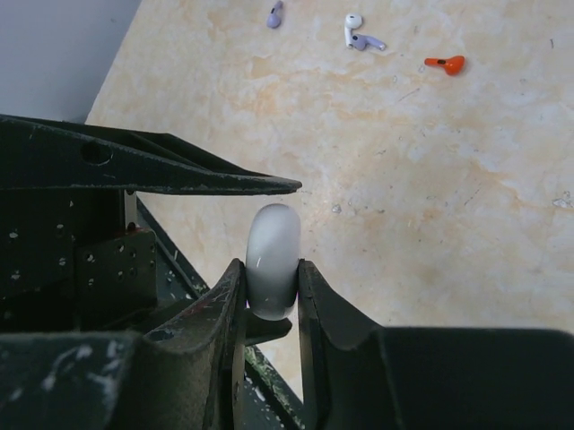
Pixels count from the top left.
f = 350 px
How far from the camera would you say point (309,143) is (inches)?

About 14.1 in from the camera.

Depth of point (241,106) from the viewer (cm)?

41.9 cm or so.

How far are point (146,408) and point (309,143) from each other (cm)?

Roughly 33.4 cm.

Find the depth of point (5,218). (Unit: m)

Close to 0.116 m.

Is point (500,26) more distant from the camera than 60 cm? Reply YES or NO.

NO

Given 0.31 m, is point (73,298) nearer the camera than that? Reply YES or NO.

YES

